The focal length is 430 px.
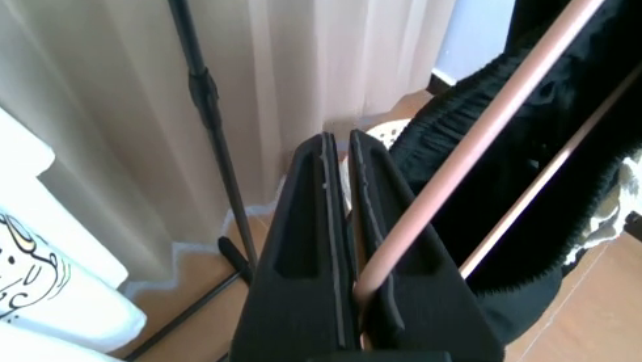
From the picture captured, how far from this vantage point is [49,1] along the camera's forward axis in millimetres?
556

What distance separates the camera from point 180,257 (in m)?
1.26

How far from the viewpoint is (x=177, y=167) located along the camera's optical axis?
0.91 meters

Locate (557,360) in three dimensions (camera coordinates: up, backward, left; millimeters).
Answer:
(-473, -1167, -625)

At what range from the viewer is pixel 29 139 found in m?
0.60

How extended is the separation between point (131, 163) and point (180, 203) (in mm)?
186

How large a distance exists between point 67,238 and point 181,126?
296 mm

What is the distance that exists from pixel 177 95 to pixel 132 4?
21.8 cm

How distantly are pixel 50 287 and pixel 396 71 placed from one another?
1.17m

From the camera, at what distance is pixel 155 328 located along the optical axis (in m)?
1.14

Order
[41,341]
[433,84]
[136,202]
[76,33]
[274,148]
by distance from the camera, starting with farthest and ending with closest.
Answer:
[433,84] > [274,148] > [136,202] > [76,33] > [41,341]

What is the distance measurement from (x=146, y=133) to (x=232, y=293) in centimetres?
57.5

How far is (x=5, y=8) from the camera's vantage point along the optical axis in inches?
21.25

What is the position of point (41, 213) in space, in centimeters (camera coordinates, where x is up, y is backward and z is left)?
(-4.9, -64.5, 42.8)

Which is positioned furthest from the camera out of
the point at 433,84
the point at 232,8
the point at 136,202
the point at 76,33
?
the point at 433,84

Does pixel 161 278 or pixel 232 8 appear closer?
pixel 232 8

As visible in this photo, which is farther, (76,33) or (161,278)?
(161,278)

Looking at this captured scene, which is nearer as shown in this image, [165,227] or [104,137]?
[104,137]

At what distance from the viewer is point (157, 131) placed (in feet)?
2.63

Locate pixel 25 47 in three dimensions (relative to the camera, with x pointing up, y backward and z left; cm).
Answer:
(19.0, -59.2, 42.1)

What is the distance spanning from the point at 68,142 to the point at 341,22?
647 millimetres

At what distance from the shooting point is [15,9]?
0.55m

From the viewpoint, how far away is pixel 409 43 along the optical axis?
4.445ft
